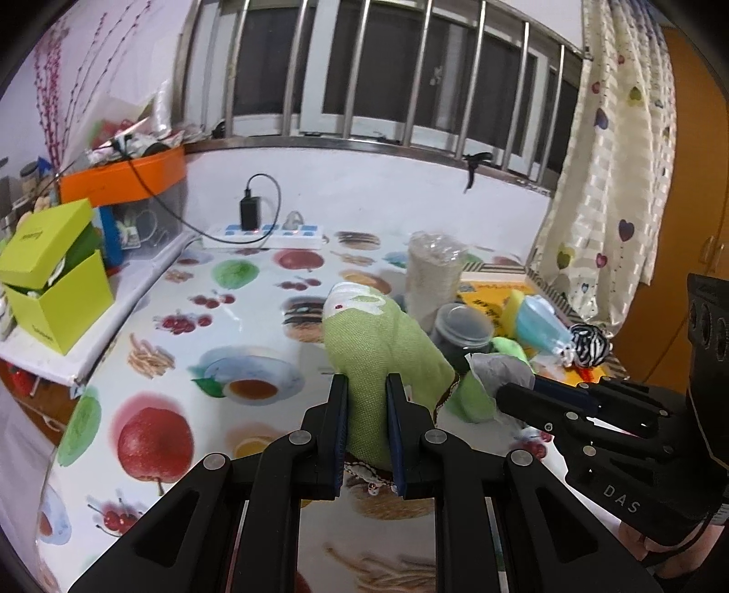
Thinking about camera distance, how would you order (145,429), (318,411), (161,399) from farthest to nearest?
(161,399) > (145,429) > (318,411)

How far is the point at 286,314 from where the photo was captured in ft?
1.217

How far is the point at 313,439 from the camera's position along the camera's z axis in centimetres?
7.8

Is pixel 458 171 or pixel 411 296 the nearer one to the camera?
pixel 411 296

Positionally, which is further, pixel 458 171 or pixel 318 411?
pixel 458 171

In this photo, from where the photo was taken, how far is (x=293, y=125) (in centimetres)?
57.9

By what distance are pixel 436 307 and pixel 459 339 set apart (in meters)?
0.070

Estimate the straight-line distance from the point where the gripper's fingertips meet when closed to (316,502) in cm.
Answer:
13.4

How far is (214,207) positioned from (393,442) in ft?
2.269

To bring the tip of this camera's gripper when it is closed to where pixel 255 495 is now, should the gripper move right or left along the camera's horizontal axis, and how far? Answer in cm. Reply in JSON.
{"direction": "left", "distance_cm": 2.6}

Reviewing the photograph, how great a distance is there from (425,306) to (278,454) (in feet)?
1.008

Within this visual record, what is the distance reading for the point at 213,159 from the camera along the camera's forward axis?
520 millimetres

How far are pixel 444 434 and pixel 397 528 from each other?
0.161m

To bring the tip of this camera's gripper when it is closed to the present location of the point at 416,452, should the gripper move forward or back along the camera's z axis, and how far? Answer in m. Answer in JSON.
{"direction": "back", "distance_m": 0.055}

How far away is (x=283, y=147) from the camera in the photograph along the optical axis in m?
0.538

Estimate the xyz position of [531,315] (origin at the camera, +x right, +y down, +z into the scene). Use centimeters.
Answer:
(20.4, 0.6, 29.8)

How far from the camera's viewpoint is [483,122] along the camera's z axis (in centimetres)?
61.1

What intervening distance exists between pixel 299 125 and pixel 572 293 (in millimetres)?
912

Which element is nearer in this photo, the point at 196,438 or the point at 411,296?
the point at 196,438

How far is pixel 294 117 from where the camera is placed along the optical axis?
22.38 inches

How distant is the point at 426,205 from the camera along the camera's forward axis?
0.656m

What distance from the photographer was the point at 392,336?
13.8 cm

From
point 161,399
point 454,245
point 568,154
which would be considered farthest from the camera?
point 568,154

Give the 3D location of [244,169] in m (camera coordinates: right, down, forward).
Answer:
(-0.275, -0.326, 0.550)

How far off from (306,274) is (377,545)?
40.4 cm

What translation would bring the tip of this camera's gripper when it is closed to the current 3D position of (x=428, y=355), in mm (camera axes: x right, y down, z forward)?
(34, -11, 15)

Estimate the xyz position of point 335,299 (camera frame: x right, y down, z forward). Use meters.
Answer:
(-0.015, -0.006, 0.148)
